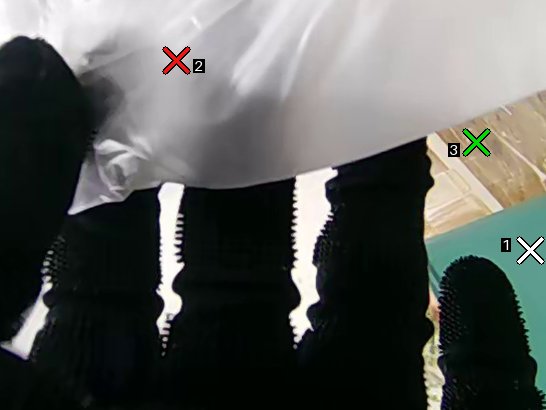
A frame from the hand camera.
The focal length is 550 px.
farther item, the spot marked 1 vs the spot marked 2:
The spot marked 1.
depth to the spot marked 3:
0.675 m.
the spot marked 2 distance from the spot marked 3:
0.629 m.
